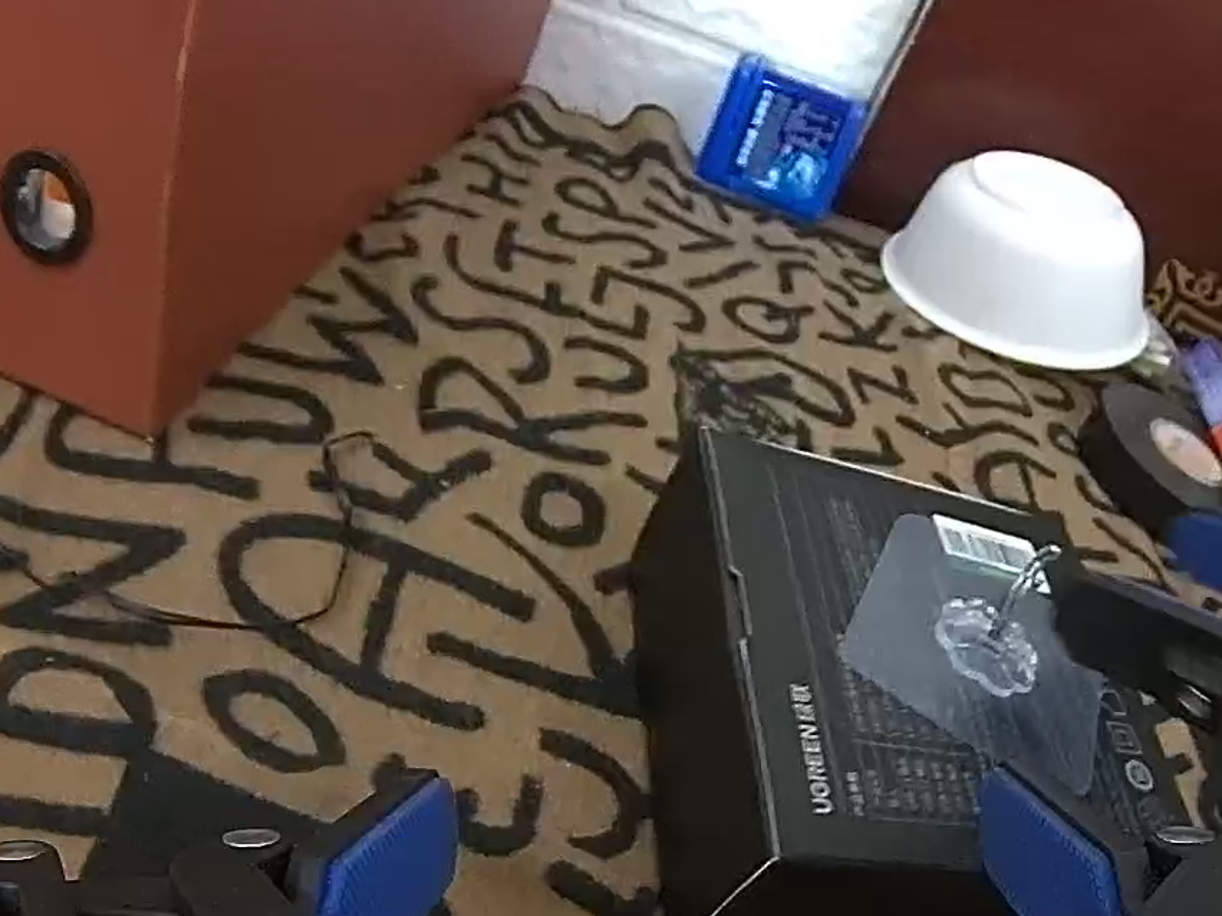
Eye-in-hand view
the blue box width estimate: 56 millimeters
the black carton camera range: 161 millimeters
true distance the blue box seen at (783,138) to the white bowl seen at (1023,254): 108 millimeters
